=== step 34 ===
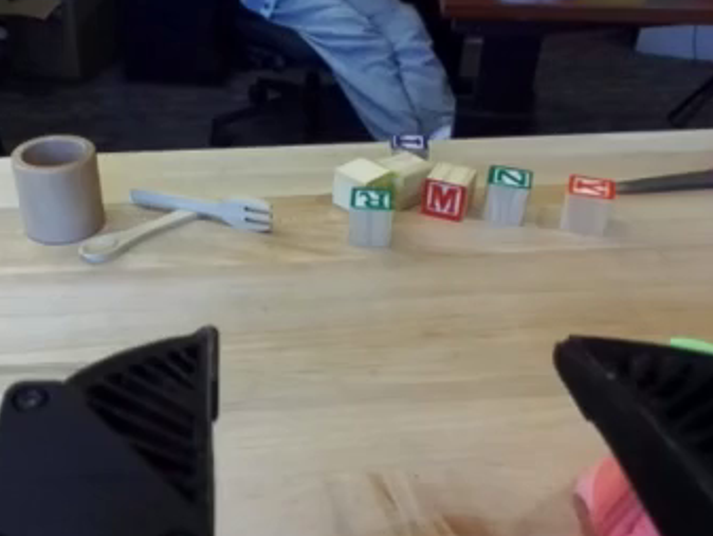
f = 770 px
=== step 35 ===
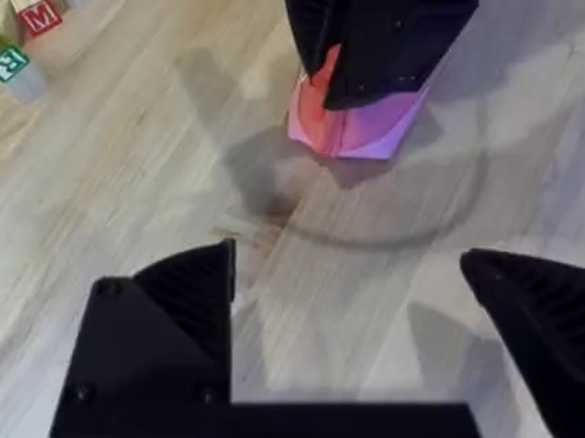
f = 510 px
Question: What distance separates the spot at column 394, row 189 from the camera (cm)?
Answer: 36.3 cm.

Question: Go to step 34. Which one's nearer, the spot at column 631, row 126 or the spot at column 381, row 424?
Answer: The spot at column 381, row 424.

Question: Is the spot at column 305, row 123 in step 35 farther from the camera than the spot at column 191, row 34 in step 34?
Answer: No.

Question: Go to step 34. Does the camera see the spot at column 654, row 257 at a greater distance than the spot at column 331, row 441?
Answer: Yes.

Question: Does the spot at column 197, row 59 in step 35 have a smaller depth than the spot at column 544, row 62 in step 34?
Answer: Yes.

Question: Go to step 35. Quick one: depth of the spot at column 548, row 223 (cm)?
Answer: 35.0 cm.

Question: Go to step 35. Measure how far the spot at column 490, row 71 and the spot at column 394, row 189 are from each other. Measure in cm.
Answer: 11.9 cm.

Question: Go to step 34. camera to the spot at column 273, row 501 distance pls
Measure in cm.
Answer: 36.0 cm.

